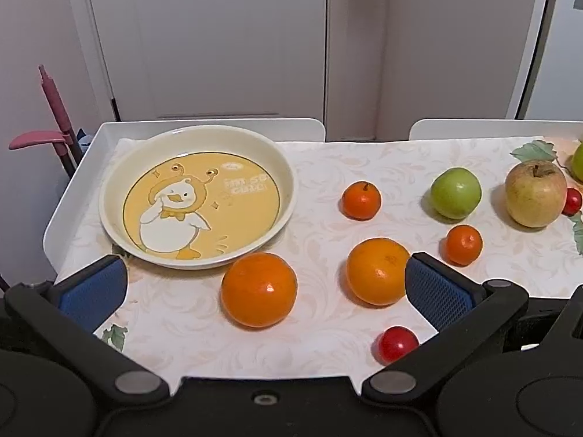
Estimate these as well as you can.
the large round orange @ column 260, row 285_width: 59 millimetres.
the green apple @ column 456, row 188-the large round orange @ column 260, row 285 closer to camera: The large round orange.
